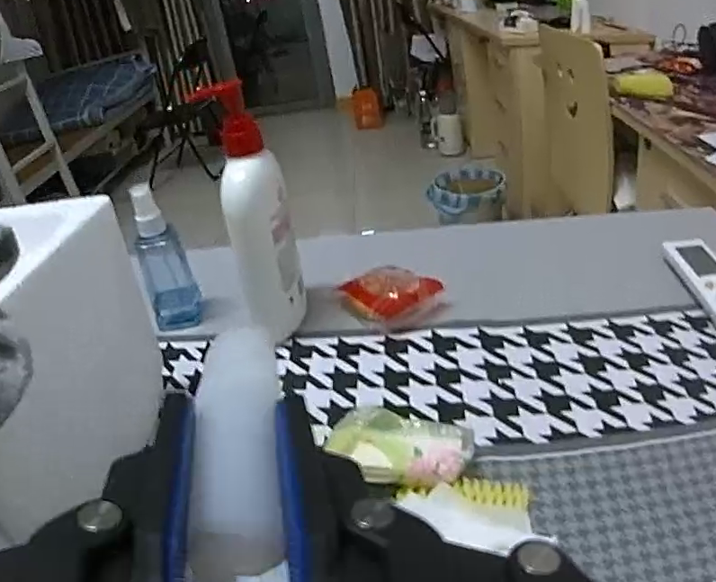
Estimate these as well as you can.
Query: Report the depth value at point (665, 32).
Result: That's 1457 mm.
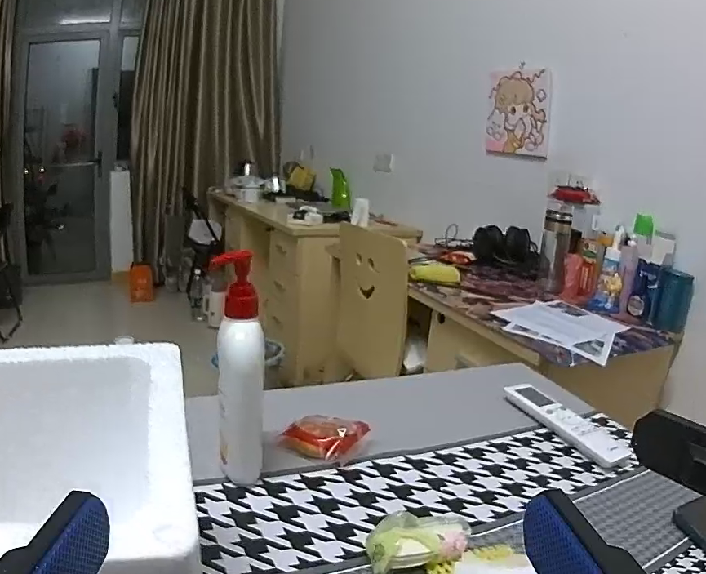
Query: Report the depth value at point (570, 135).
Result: That's 1376 mm.
